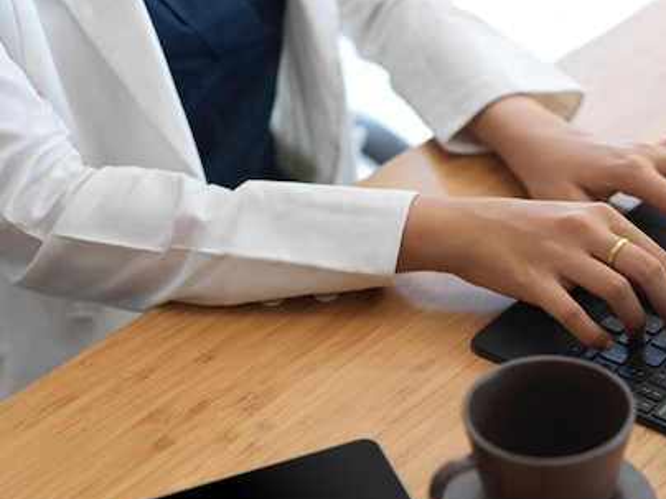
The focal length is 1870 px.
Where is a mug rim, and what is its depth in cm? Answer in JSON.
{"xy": [551, 460], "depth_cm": 89.9}
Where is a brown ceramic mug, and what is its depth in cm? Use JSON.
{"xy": [541, 452], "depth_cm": 95.8}
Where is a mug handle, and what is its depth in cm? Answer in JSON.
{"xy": [440, 494], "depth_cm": 92.8}
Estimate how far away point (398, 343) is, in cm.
113.2
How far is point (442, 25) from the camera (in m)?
1.403
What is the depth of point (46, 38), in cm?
133.5
